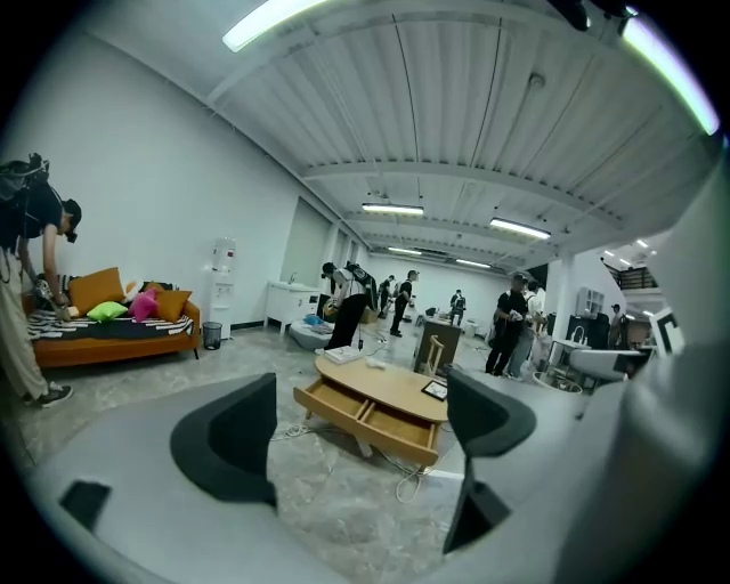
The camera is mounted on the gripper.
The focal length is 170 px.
the point at 346,371 camera range (feet):
3.5
the point at 488,272 depth (feet):
15.4
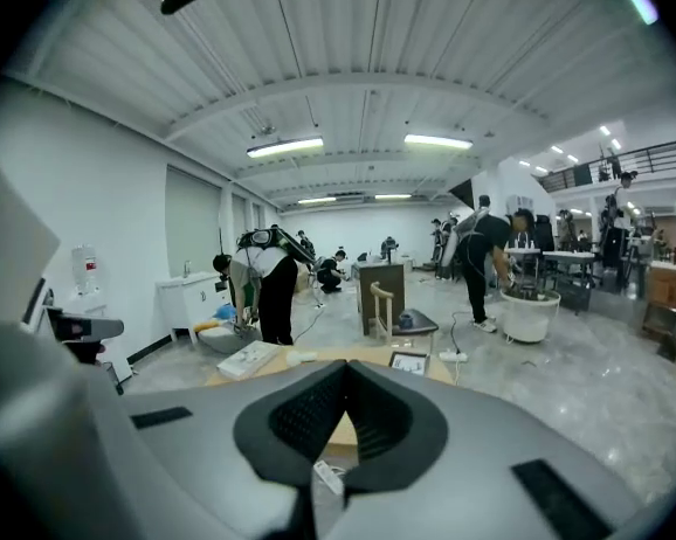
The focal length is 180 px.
the point at 270,362 camera range (feet):
2.5
the point at 360,251 depth (feet):
16.0
